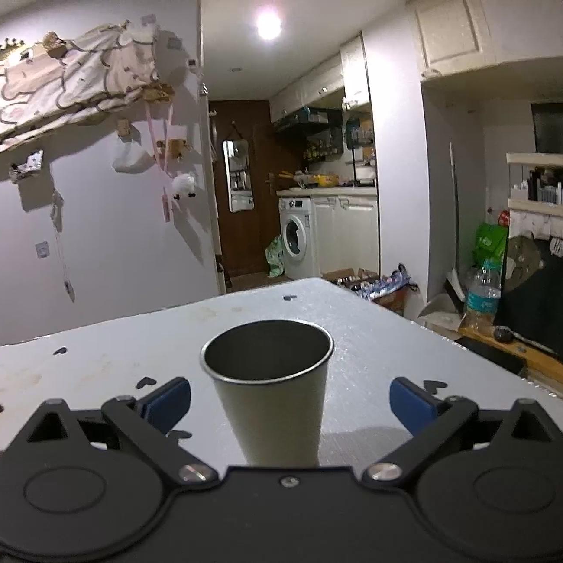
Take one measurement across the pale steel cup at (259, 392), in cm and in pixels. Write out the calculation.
True span ≈ 6.5 cm
Edges: (216, 391), (324, 395)
Span in pixels = √((324 − 216)² + (395 − 391)²) = 108 px
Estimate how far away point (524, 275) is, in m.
1.143
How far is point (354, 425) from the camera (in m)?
0.264
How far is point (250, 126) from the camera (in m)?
3.016
